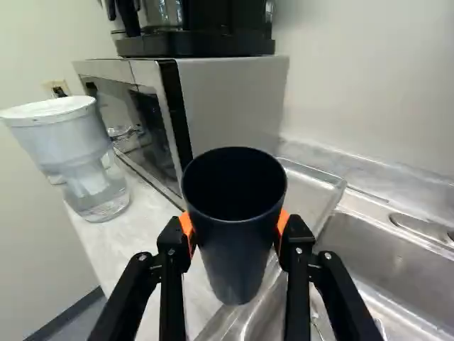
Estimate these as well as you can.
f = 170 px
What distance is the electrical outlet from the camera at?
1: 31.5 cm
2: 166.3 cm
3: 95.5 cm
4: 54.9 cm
4: 54.9 cm
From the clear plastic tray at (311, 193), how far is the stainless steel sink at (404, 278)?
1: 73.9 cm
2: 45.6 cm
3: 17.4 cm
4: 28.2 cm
4: 28.2 cm
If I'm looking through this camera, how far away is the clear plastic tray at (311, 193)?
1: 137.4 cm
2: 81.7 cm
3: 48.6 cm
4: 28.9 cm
3: 48.6 cm
